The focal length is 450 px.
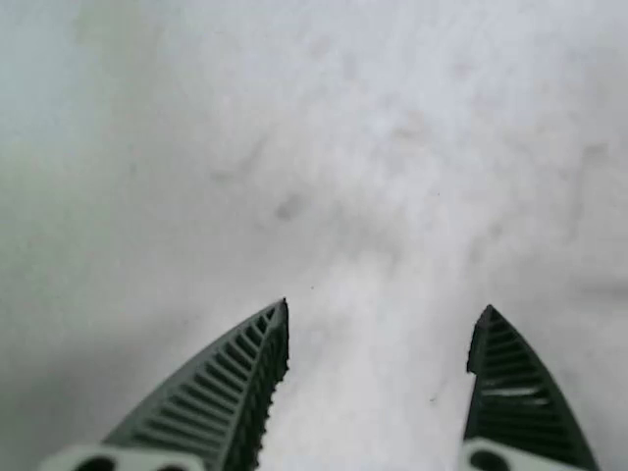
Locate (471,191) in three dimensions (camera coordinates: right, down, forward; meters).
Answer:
(0.055, -0.013, 0.146)

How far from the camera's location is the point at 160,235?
0.149m

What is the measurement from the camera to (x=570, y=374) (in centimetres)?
14.5

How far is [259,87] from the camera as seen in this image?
0.489 ft

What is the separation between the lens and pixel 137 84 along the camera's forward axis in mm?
150

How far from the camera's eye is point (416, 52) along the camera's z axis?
148mm

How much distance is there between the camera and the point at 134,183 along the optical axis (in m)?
0.149

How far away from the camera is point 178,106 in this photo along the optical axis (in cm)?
15.0

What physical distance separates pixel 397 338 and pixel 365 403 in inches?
0.94

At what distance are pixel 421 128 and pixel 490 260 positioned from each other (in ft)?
0.160

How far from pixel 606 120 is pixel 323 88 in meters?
0.093

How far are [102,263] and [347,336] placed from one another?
85 millimetres

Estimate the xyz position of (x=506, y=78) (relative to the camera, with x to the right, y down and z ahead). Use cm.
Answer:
(6.6, -4.9, 14.7)

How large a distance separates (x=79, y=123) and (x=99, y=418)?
98 mm

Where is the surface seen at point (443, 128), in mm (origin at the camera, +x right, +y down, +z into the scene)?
(46, -34, 147)

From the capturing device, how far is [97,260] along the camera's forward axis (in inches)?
5.87

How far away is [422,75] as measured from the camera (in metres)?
0.148

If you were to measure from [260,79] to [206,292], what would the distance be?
7.3 centimetres
